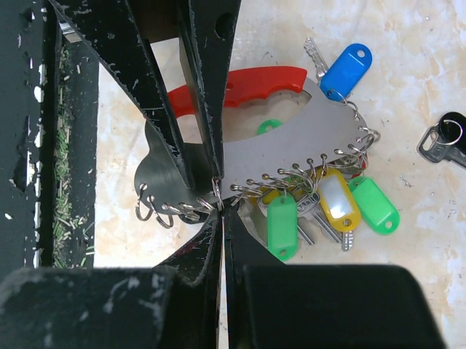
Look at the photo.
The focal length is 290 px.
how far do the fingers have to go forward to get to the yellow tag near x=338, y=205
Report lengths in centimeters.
3 cm
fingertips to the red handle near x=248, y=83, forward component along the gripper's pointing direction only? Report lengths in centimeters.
9 cm
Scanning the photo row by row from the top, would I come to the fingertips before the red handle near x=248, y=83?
no
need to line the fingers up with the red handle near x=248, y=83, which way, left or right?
right
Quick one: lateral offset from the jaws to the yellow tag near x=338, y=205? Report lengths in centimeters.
right by 8 cm
